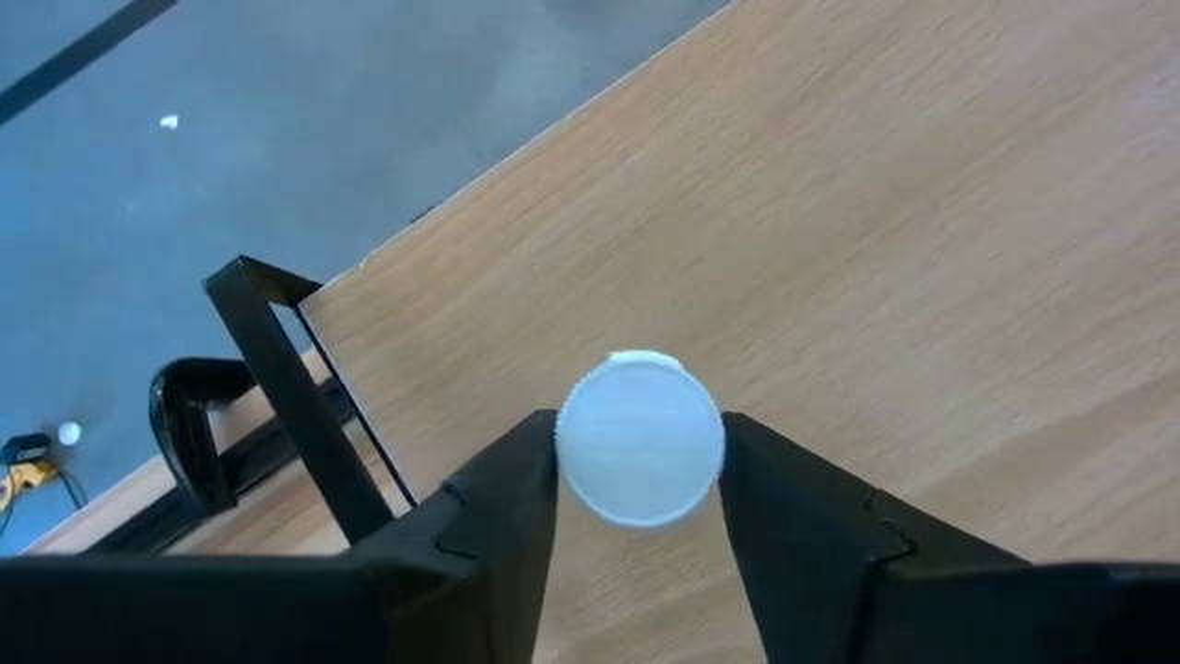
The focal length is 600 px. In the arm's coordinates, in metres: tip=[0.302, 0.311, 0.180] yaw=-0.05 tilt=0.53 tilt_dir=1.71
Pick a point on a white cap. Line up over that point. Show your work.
White cap: at (640, 430)
Where the gripper would land: (649, 441)
Gap right in the picture ≈ -0.001 m
Gap up in the picture ≈ 0.001 m
Picture right, in the arm's axes = (cos(yaw), sin(yaw)) = (cos(-0.05), sin(-0.05)) = (0.999, -0.050)
Picture up, in the arm's axes = (-sin(yaw), cos(yaw)) = (0.050, 0.999)
Move = gap right × picture right + gap up × picture up = -0.001 × (0.999, -0.050) + 0.001 × (0.050, 0.999) = (-0.001, 0.001) m
Goal = tip + move = (0.302, 0.311) + (-0.001, 0.001) = (0.301, 0.312) m
Length of the move = √((-0.001)² + 0.001²) = 0.001 m
Lined up to begin with (within 0.02 m)? 0.001 < 0.02, so yes
